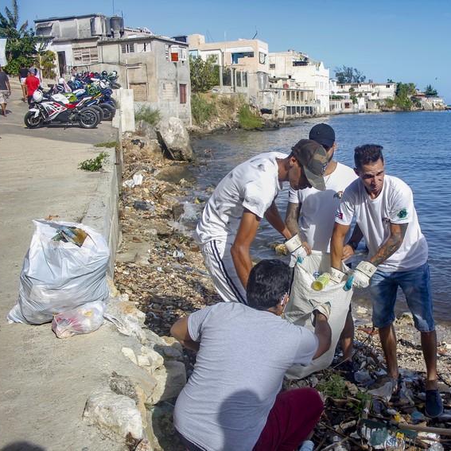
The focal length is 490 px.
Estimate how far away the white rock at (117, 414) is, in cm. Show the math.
Endpoints: (85, 402), (144, 434)
Physical size ≈ 32.7 cm
Apparent size = √((144 - 85)² + (434 - 402)²) = 67 px
Depth = focal length × physical size / apparent size = 490 × 32.7 / 67 = 239.1 cm
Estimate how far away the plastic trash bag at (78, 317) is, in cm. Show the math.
Endpoints: (52, 329), (106, 308)
Physical size ≈ 38.0 cm
Apparent size = √((106 - 52)² + (329 - 308)²) = 58 px
Depth = focal length × physical size / apparent size = 490 × 38.0 / 58 = 321.0 cm
